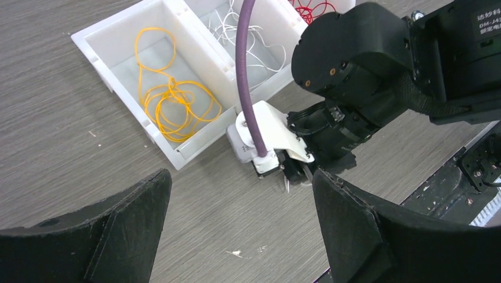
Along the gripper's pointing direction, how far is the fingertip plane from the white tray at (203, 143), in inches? 4.9 inches
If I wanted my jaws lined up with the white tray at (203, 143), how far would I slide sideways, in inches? 2.2 inches left
